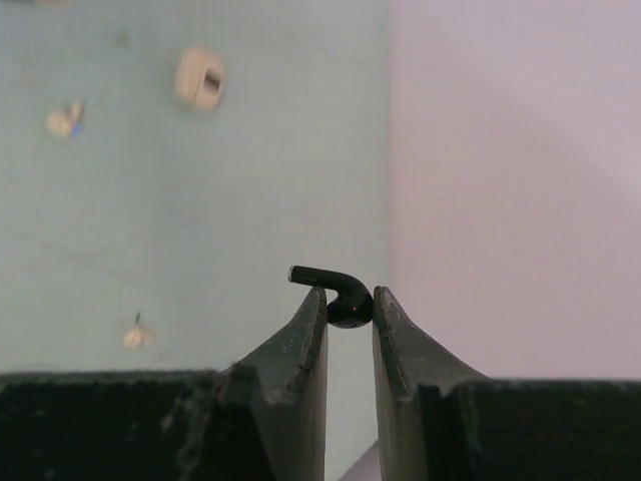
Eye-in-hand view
Comparing how far point [174, 176] and point [8, 205] are from the camera, the nearer is point [8, 205].
Comparing how far point [256, 110] and point [62, 145] are from the camera, the nearer is point [62, 145].
Comparing how far point [249, 124] and point [376, 162] are from the camera, the nearer is point [249, 124].
A string stretched from point [376, 162] to point [632, 332] would measure 43.3 cm.
The direct distance between point [62, 145] and point [256, 110] works out to 20.7 cm.
Point [249, 124] and point [174, 176] sit about 11.1 cm from each other.
The estimated depth of point [632, 332] from the camera is 53.3 cm.
